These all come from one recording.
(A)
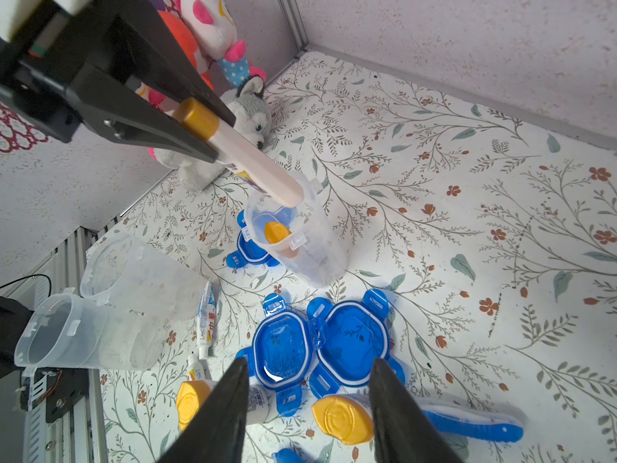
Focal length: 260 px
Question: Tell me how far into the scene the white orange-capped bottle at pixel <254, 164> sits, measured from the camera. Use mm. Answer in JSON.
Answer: {"answer_mm": 185}

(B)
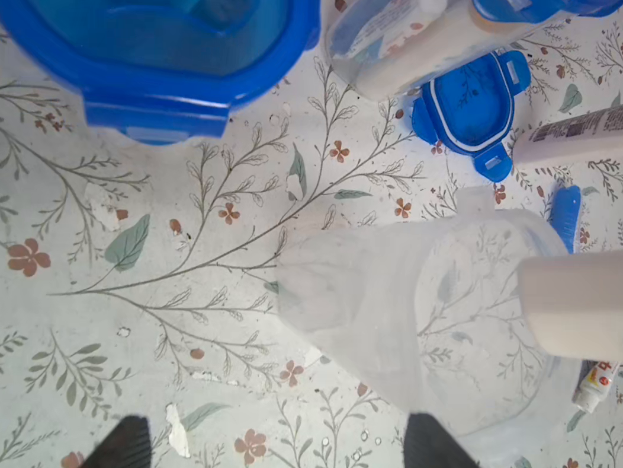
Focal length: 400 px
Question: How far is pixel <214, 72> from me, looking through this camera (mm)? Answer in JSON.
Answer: {"answer_mm": 98}

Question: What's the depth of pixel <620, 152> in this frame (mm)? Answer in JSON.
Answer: {"answer_mm": 271}

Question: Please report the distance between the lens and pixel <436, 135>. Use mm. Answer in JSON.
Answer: {"answer_mm": 295}

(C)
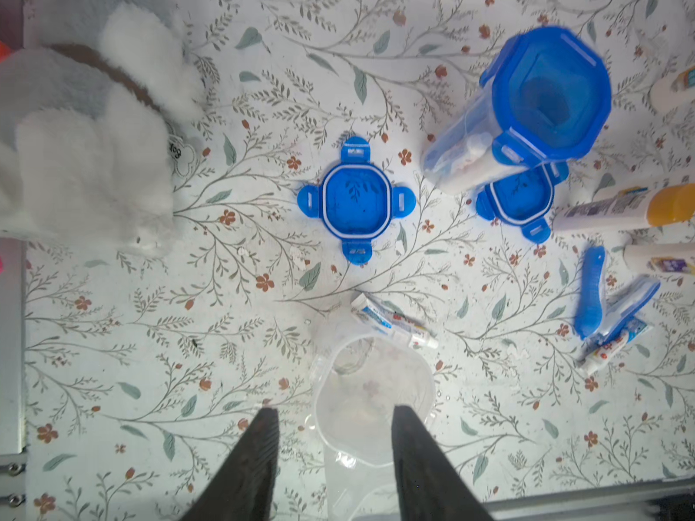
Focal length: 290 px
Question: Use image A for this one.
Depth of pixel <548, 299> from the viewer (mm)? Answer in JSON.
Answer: {"answer_mm": 259}

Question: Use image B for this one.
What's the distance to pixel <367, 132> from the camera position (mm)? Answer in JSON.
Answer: {"answer_mm": 277}

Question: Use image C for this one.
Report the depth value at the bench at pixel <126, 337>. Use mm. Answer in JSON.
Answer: {"answer_mm": 295}

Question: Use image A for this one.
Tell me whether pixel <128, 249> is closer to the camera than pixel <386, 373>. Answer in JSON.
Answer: {"answer": false}

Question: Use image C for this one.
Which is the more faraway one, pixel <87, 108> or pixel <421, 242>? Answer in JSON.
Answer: {"answer": "pixel <421, 242>"}

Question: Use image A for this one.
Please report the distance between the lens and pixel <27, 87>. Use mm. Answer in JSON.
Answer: {"answer_mm": 127}

